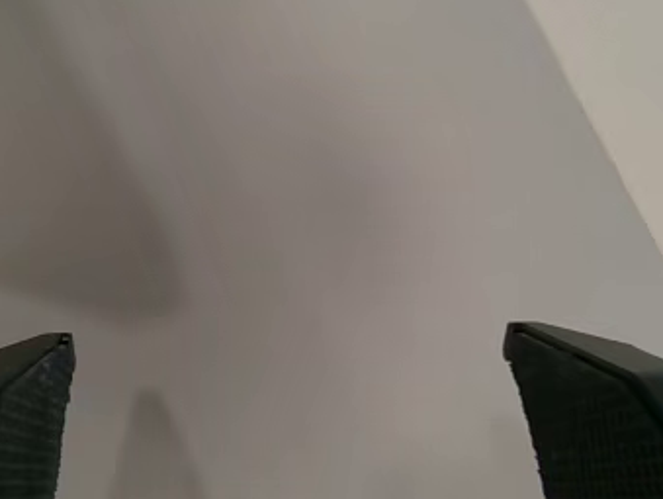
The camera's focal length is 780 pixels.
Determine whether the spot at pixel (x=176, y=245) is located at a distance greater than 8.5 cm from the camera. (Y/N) Y
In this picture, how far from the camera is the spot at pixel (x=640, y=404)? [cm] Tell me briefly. The spot at pixel (x=640, y=404) lies at roughly 7.6 cm from the camera.
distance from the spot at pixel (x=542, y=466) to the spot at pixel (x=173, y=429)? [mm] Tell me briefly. Between the spot at pixel (x=542, y=466) and the spot at pixel (x=173, y=429), the distance is 75 mm.
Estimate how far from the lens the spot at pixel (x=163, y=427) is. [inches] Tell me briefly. The spot at pixel (x=163, y=427) lies at roughly 5.7 in from the camera.
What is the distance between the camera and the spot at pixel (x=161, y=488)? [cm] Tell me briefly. Along the camera's viewing axis, the spot at pixel (x=161, y=488) is 14.2 cm out.
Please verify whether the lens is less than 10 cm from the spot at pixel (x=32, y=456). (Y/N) Y
